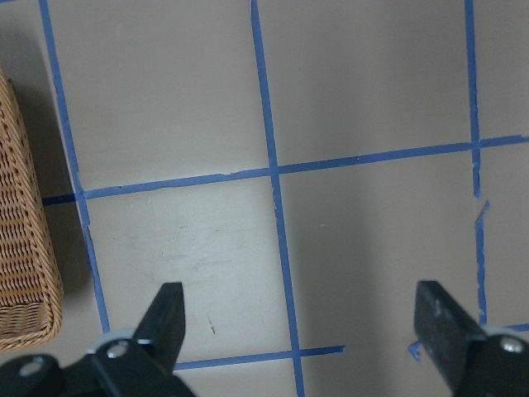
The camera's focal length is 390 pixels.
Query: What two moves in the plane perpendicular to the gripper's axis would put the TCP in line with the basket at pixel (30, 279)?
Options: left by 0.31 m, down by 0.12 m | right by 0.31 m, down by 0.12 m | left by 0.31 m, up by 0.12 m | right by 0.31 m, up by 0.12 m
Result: left by 0.31 m, down by 0.12 m
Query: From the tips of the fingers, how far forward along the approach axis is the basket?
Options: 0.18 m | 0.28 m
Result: 0.28 m
